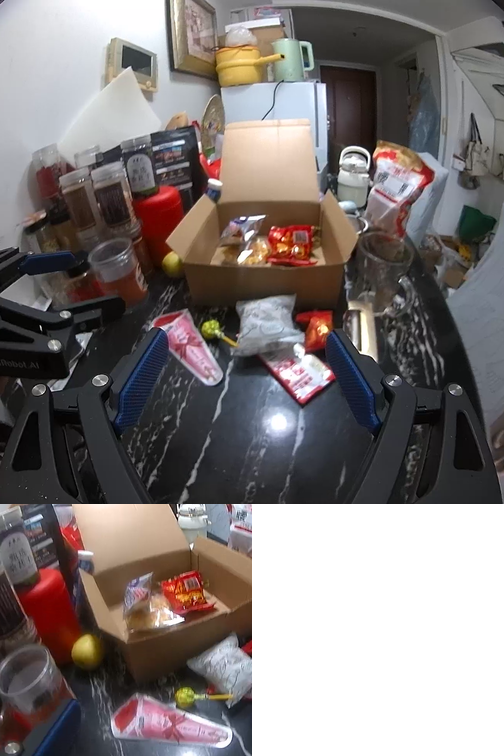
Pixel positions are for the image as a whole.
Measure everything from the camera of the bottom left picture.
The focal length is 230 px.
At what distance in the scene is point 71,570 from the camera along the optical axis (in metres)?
0.467

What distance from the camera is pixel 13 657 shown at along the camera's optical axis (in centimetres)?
27.6

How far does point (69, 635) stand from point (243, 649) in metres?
0.285

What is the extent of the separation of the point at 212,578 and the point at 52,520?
355 mm

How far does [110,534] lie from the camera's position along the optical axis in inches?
18.73

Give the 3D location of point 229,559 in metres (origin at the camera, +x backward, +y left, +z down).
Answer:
(-0.380, -0.190, -0.136)

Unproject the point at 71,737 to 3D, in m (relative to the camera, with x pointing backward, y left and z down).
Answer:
(-0.100, 0.029, 0.052)

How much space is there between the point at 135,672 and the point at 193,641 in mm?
93

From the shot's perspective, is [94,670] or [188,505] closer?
[94,670]

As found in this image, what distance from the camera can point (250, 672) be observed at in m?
0.253

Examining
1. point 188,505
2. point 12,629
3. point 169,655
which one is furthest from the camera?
point 188,505

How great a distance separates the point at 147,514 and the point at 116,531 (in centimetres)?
9.1

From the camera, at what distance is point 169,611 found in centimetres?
41.0

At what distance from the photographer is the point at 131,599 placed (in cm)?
38.2

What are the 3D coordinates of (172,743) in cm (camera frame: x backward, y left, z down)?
(-25.2, -5.3, 14.0)

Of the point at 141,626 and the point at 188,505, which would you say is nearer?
the point at 141,626

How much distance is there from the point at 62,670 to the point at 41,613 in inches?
4.57

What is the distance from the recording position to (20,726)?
0.255 meters

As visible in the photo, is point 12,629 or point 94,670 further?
point 94,670

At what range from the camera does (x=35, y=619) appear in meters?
0.323

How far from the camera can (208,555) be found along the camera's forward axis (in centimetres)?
43.7

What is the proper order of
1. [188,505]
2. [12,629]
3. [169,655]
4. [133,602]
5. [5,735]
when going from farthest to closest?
[188,505] > [133,602] > [169,655] > [12,629] > [5,735]

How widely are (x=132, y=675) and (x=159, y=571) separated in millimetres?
267
